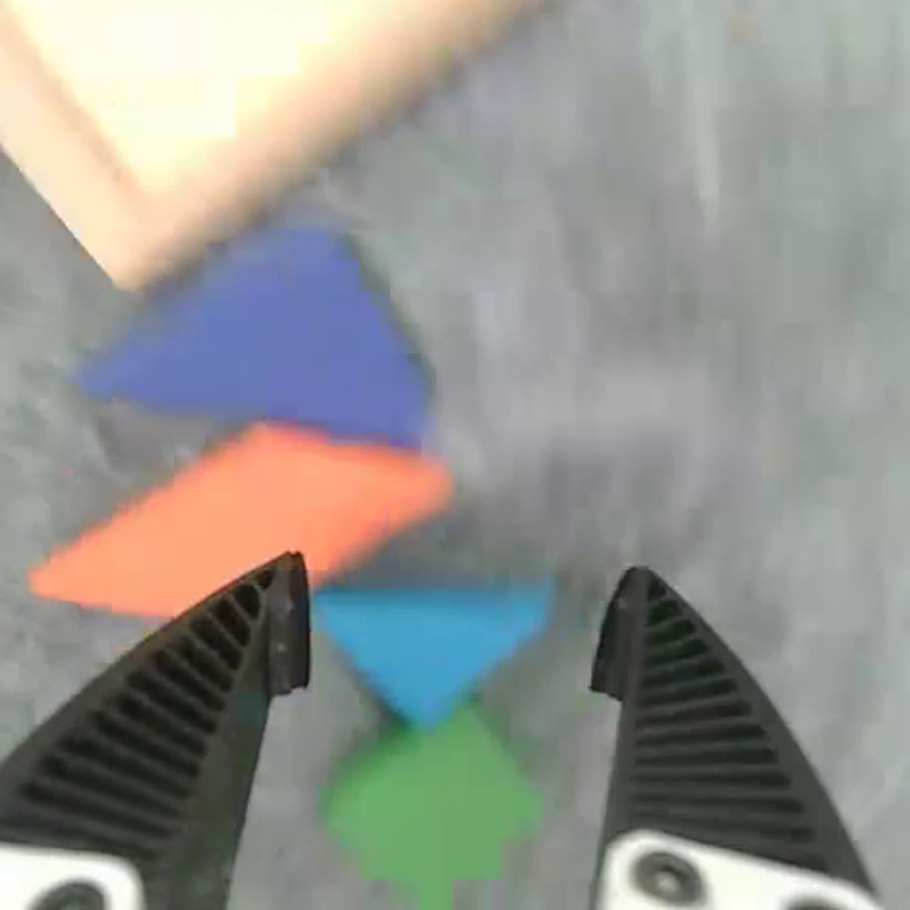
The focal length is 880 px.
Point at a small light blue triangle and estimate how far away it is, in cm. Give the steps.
Location: (433, 642)
Edges: (433, 587), (439, 720)
Apparent span = sqrt((439 - 433)^2 + (720 - 587)^2) = 133 px
Physical span: about 2.7 cm
Distance from the camera = focal length * physical span / apparent span = 880 * 2.7 / 133 = 17.9 cm
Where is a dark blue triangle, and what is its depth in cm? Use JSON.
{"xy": [273, 341], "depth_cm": 15.0}
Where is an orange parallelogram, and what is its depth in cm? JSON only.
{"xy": [254, 524], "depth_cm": 15.6}
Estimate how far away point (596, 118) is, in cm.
16.0
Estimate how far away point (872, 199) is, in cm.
17.6
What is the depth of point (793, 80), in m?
0.17
